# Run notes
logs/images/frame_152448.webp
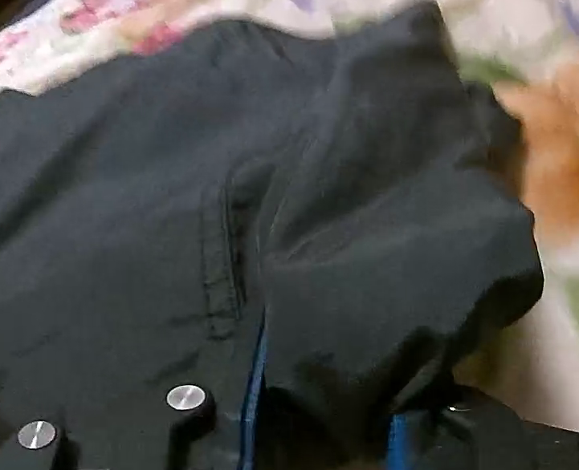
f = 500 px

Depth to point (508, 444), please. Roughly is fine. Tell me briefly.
Close to 69 millimeters.
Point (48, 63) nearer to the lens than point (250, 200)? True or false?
False
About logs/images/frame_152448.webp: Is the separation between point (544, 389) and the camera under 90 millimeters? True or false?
False
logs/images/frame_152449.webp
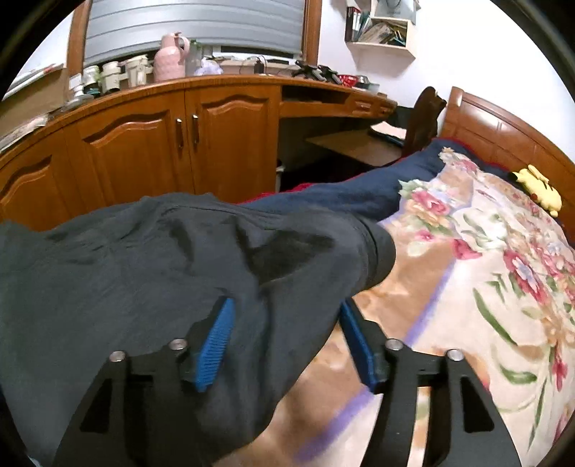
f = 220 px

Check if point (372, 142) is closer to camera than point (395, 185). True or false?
False
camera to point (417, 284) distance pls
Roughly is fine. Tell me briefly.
200 millimeters from the camera.
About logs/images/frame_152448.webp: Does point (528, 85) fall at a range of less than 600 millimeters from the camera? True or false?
True
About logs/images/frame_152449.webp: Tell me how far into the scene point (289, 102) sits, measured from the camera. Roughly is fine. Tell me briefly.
It's roughly 750 millimeters from the lens.
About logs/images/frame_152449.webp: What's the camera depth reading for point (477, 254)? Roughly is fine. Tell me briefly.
250 millimeters, roughly.
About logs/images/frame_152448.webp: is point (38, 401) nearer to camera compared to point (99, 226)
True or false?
True
